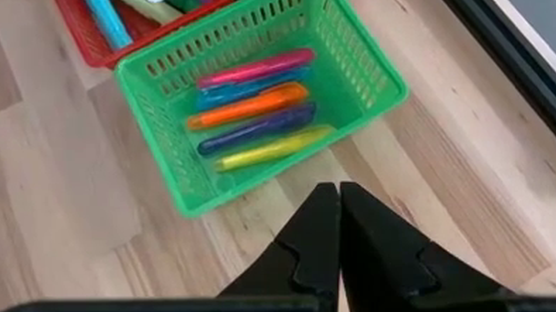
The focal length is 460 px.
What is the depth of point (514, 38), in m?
0.331
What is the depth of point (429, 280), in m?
0.061
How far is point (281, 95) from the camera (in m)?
0.324
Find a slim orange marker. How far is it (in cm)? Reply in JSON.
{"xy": [284, 95], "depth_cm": 32.3}
